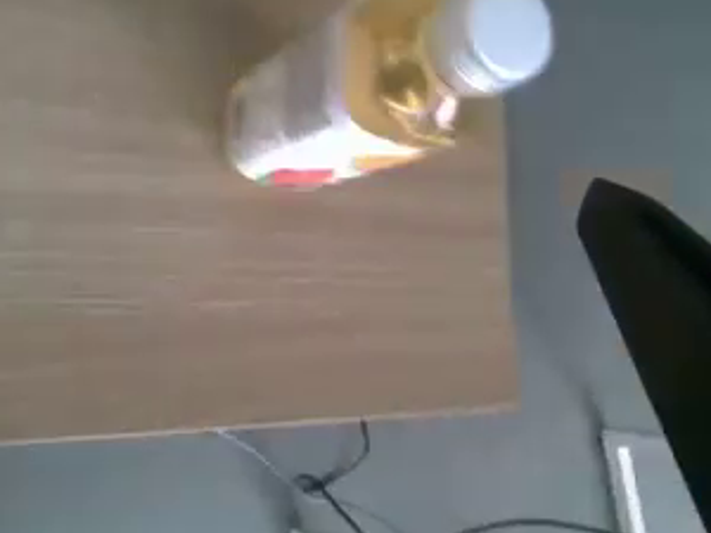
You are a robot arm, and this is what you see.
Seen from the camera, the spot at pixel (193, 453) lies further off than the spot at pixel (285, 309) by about 74.0 centimeters.
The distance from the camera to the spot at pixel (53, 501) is 103.6 centimeters.
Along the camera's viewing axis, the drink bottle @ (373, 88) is 30.5 centimeters out.
